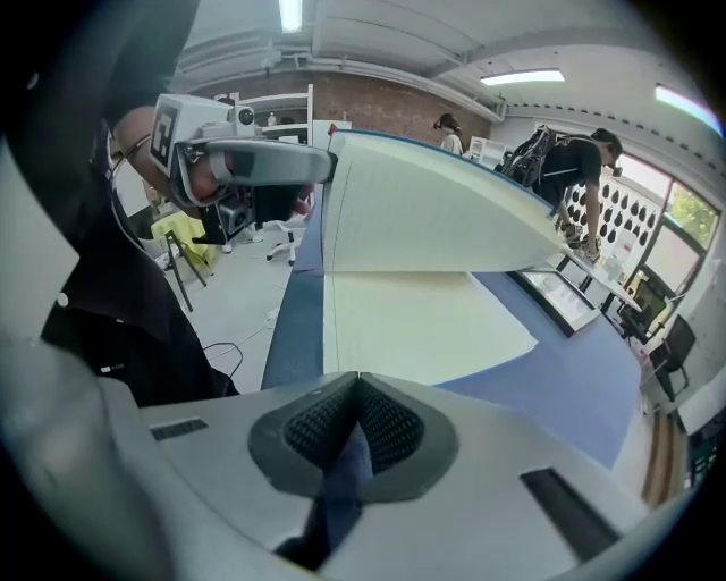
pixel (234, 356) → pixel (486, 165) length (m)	5.01
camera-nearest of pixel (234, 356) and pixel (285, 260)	pixel (234, 356)
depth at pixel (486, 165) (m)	2.71
